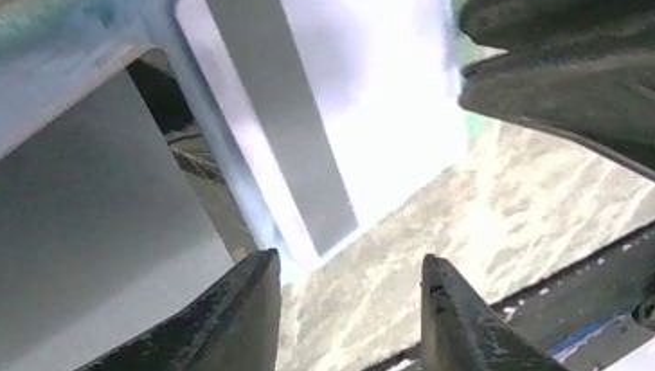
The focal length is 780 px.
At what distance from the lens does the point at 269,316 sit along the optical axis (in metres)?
0.115

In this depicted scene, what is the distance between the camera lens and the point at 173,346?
96mm

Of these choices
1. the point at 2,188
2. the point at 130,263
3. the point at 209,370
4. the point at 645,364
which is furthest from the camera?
the point at 645,364

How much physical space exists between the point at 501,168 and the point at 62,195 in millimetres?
153

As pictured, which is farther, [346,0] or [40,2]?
[346,0]

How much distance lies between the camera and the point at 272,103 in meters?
0.154

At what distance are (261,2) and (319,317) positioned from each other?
121 mm

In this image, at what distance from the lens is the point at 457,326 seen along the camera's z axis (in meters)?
0.102

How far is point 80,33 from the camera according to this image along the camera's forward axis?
12.4 centimetres

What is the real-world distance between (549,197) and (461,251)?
0.141 ft

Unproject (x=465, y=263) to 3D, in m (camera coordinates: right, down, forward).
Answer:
(0.049, 0.028, 0.274)

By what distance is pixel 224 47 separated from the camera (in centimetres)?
14.0

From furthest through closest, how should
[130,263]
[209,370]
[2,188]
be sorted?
[130,263] > [2,188] > [209,370]

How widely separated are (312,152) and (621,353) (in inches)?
14.37

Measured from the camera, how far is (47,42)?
4.87 inches

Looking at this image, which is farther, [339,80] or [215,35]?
[339,80]

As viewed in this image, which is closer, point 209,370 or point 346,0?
point 209,370

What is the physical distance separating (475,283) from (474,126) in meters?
0.092

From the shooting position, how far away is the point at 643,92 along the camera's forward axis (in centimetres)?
15.3

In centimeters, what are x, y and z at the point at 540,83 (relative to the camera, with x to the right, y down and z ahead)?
(4.5, -2.1, 15.9)

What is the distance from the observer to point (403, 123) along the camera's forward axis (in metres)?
0.188

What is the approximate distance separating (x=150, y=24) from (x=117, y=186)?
0.095 feet

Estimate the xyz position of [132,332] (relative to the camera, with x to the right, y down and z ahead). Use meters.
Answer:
(-0.039, 0.030, 0.161)
